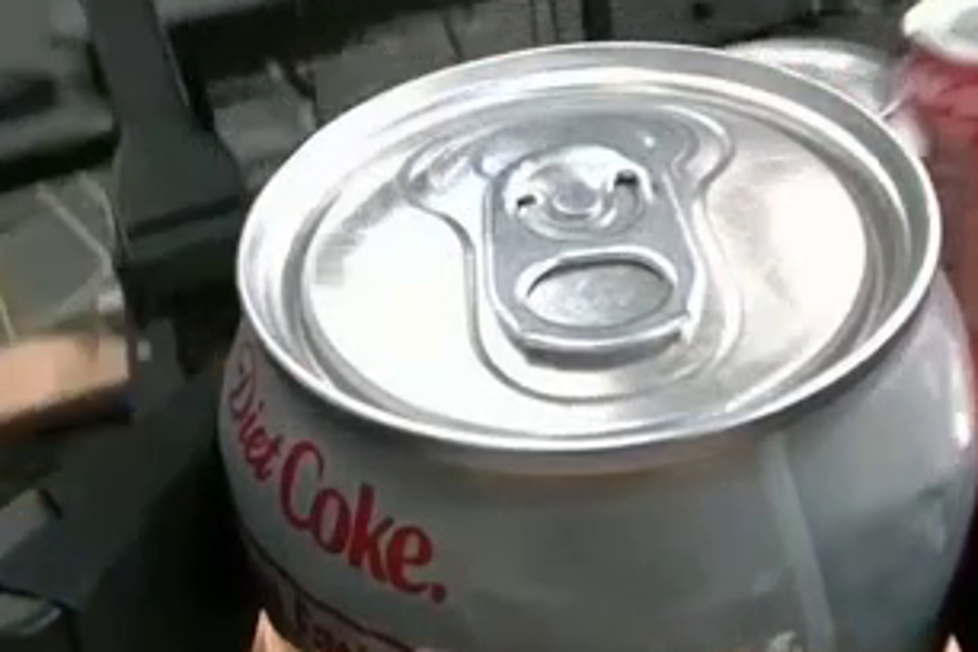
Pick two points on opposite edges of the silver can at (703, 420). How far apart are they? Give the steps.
Physical size ≈ 5.7 cm
Endpoints: (225, 420), (973, 420)
Size in the image = 973 − 225 = 748 px
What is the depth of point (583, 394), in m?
0.07
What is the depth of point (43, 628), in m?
0.06
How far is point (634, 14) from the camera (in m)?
3.30
